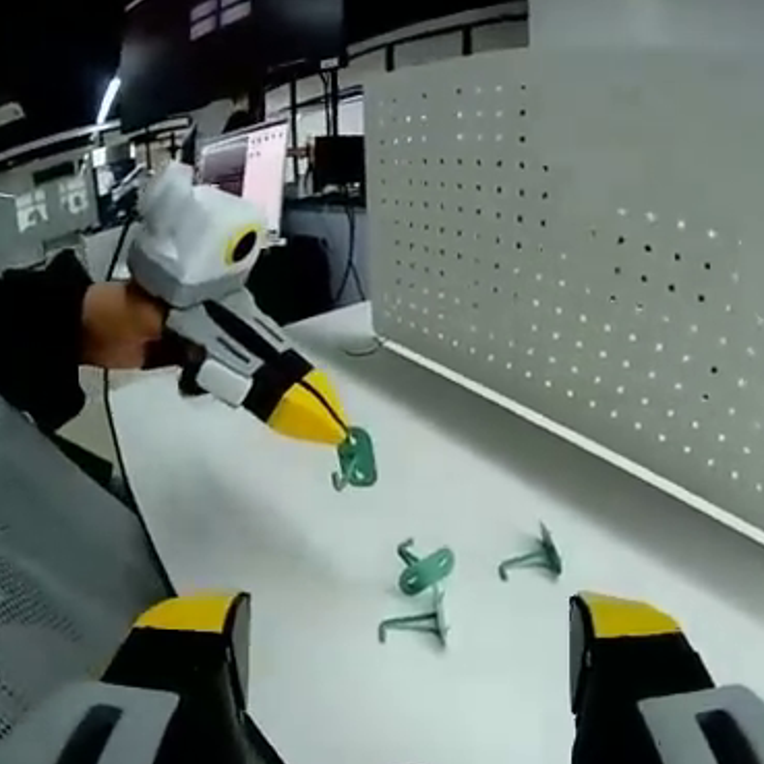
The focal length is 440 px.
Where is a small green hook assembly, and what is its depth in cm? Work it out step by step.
Position in the image: (357, 454)
Edge pixels: (354, 427), (354, 485)
Size in pixels = 485 − 427 = 58 px
True size ≈ 3.8 cm
Distance = focal length × true size ÷ size in pixels = 440 × 3.8 ÷ 58 = 28.8 cm
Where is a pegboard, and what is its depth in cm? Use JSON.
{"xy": [738, 268], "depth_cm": 24.0}
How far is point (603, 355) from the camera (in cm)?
36.2
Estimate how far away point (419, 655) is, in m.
0.24
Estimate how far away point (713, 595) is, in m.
0.24
